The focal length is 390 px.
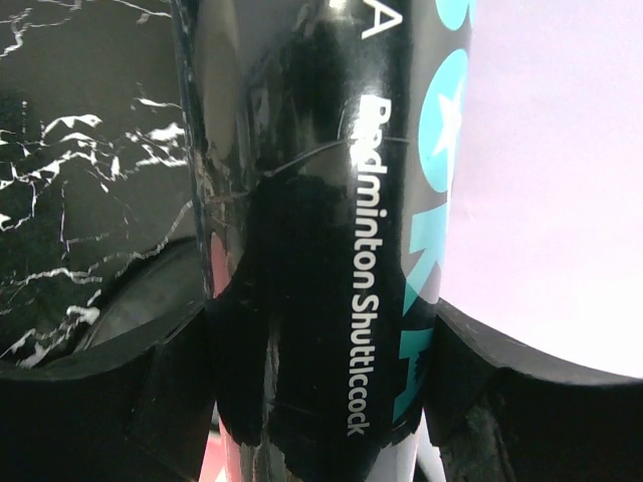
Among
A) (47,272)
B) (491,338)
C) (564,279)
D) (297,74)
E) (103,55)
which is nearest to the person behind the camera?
(297,74)

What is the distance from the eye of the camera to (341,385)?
3.44 inches

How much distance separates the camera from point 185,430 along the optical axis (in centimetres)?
10.5

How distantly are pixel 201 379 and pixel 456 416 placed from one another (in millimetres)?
73

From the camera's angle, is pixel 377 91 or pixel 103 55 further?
pixel 103 55

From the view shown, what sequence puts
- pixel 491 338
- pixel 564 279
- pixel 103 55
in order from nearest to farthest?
pixel 491 338 < pixel 103 55 < pixel 564 279

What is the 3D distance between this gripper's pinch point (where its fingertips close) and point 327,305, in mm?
69

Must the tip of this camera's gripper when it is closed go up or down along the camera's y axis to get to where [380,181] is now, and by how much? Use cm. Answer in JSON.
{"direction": "up", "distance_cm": 3.1}

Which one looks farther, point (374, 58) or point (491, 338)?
point (491, 338)

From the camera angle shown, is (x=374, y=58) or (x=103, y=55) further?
(x=103, y=55)

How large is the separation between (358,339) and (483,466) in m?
0.037

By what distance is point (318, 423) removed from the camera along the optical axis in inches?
3.57

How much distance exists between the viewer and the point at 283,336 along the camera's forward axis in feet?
0.277

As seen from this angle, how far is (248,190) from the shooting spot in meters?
0.076

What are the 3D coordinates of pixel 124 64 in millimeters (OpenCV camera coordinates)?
(-139, -126, 271)

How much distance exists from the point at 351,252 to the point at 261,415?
0.047m

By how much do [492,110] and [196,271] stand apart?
0.258 metres

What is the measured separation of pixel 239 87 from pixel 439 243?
5.5 centimetres

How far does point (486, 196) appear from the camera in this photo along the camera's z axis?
31.4cm

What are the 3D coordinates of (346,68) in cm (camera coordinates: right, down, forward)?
(0.4, -3.0, 6.7)

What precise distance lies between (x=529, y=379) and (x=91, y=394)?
7.2 cm

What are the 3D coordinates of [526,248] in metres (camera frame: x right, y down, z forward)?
(0.161, 0.003, 0.307)

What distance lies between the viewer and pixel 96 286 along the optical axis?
258mm

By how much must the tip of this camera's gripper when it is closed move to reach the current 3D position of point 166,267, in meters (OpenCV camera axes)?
(-0.111, -0.003, 0.133)

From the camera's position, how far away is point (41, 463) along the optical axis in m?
0.056

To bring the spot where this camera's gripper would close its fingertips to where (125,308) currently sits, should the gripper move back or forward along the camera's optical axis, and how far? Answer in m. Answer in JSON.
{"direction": "forward", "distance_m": 0.113}

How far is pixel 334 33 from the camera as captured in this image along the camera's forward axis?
65mm
